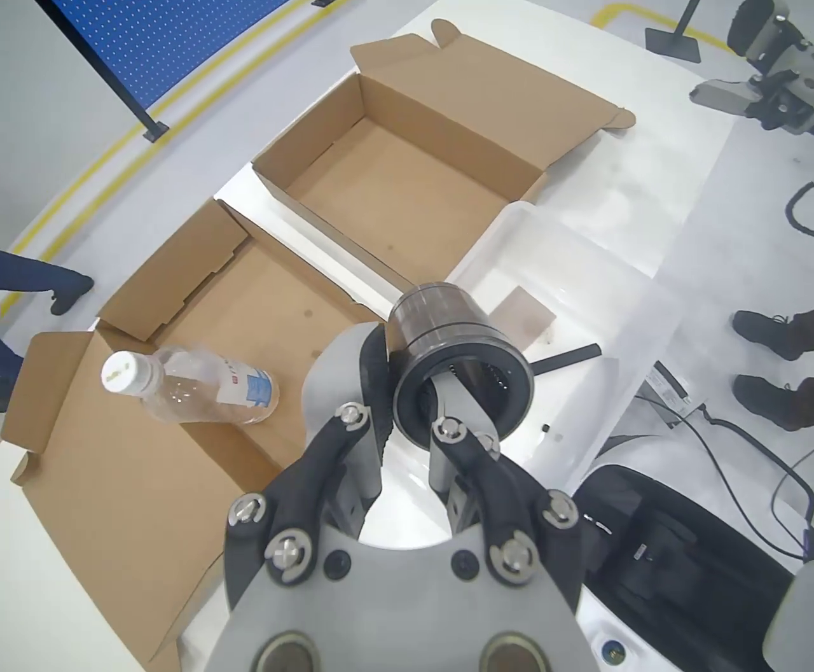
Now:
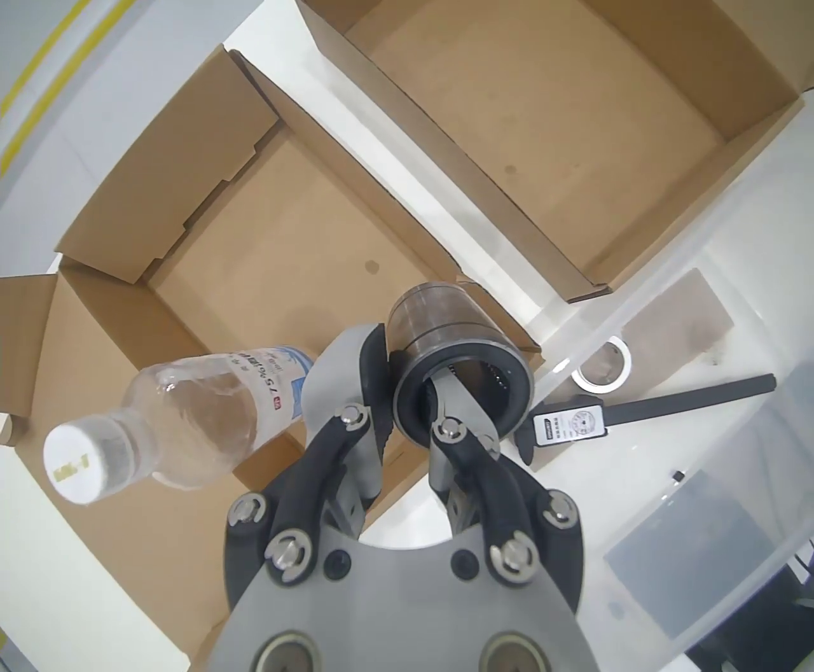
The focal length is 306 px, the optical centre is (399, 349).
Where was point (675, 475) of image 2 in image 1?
[543, 427]
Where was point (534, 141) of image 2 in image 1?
[402, 230]
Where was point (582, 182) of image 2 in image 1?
[434, 248]
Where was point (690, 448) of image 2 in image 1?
[551, 403]
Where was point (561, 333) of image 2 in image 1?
hidden
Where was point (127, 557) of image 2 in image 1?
[107, 573]
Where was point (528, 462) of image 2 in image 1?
hidden
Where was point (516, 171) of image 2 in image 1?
[393, 248]
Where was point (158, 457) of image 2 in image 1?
[162, 380]
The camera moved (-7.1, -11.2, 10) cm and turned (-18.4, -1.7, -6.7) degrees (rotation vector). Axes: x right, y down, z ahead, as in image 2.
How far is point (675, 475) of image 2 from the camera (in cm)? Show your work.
Match in image 1: (543, 427)
Lens distortion: too large to triangulate
Depth ≈ 24.8 cm
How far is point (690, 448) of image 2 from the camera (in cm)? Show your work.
Match in image 1: (551, 403)
Lens distortion: too large to triangulate
Depth ≈ 24.8 cm
